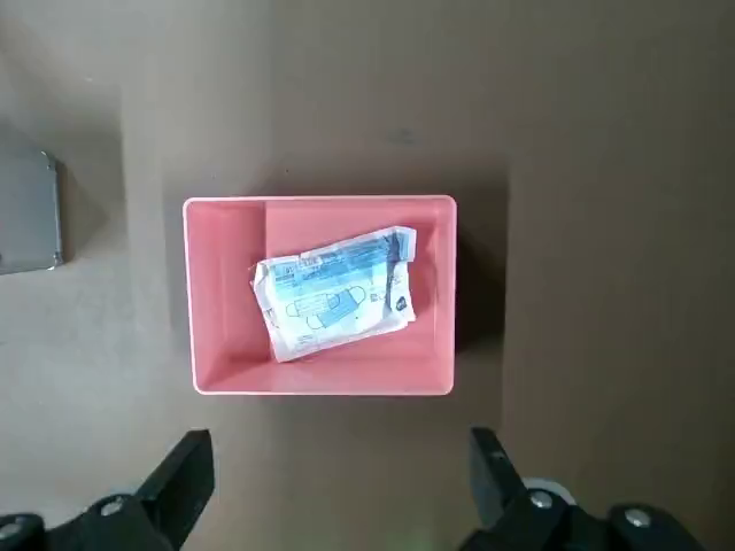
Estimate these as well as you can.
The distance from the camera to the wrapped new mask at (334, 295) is 60.5 cm.
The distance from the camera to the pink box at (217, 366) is 60.4 cm.
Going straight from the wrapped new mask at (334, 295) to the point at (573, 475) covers 44.6 cm.
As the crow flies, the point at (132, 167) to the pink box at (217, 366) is 30.3 cm.
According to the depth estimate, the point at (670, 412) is 64.1 cm from the camera.
